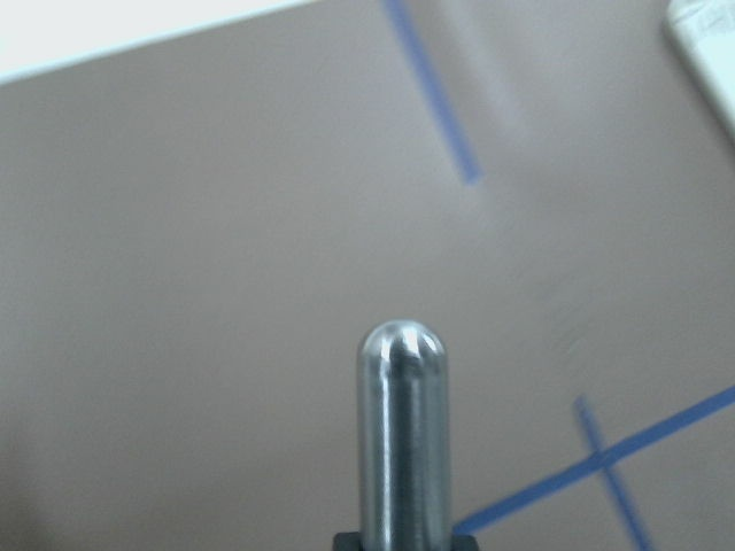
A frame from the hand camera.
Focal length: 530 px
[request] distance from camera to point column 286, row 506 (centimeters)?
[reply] approximately 29.4 centimeters
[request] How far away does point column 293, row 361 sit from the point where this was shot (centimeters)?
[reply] approximately 31.4 centimeters
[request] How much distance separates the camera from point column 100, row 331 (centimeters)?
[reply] approximately 31.0 centimeters
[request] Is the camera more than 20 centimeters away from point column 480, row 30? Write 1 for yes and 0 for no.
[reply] 1
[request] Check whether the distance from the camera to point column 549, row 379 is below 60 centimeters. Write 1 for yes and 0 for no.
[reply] 1
